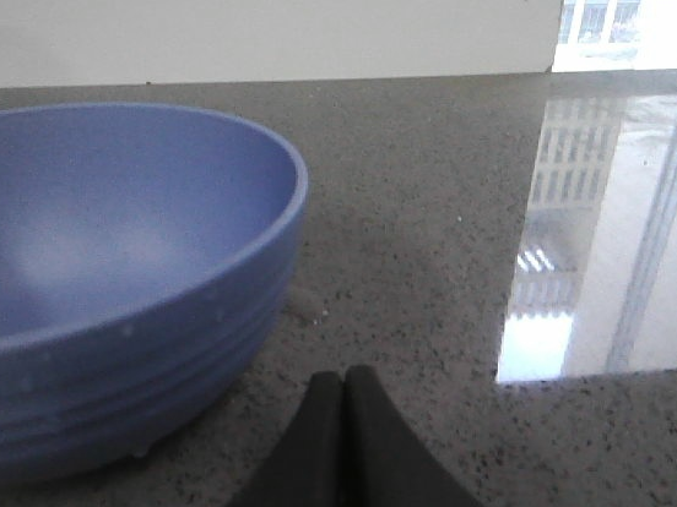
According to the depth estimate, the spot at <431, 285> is 25.4 cm from the camera.
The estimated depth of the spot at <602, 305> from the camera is 24.3 cm.
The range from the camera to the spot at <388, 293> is 24.9 cm.
